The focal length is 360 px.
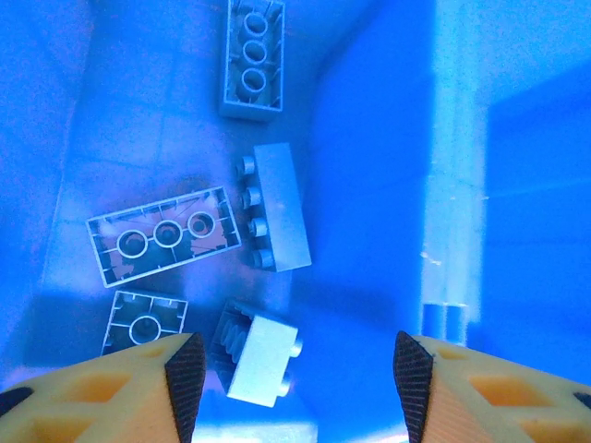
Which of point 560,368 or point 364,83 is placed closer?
point 364,83

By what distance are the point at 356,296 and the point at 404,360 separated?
2.13 inches

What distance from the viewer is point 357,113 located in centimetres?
16.7

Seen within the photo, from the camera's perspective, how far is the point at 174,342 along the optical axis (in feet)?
0.271

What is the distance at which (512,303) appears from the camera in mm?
239

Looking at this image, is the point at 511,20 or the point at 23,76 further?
the point at 511,20

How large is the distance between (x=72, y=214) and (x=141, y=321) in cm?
6.3

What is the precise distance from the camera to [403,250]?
12.1 cm

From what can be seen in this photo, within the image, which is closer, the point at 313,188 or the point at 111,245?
the point at 111,245

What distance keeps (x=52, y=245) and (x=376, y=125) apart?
16.0 cm

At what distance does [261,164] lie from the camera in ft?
0.589

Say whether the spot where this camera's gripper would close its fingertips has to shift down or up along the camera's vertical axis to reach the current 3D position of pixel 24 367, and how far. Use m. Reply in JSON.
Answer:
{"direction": "down", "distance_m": 0.033}

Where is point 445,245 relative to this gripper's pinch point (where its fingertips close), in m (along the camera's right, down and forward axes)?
(0.047, -0.026, 0.023)

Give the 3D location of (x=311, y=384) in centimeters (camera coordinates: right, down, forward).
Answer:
(0.8, 7.6, 16.7)

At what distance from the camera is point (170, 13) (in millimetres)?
200

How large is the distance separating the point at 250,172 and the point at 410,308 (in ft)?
0.344

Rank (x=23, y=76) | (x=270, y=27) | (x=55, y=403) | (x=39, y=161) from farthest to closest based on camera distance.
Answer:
1. (x=270, y=27)
2. (x=39, y=161)
3. (x=23, y=76)
4. (x=55, y=403)

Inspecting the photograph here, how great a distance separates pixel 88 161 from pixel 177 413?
14.5 centimetres

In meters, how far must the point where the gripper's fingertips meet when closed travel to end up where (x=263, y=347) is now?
0.050

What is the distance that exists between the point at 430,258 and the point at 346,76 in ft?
0.372

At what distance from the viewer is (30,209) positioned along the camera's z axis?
5.71 inches

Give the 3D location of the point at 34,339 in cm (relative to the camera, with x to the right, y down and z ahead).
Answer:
(-12.1, 5.5, 16.4)

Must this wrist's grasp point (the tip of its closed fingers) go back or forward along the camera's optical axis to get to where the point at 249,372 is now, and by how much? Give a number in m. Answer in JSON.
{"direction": "forward", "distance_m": 0.043}

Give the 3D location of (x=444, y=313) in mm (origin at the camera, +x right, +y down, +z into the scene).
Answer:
(48, 29, 114)

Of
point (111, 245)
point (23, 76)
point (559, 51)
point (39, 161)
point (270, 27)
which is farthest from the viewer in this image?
point (559, 51)

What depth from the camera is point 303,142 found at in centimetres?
22.1

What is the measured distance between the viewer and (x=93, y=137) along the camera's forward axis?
0.181 m
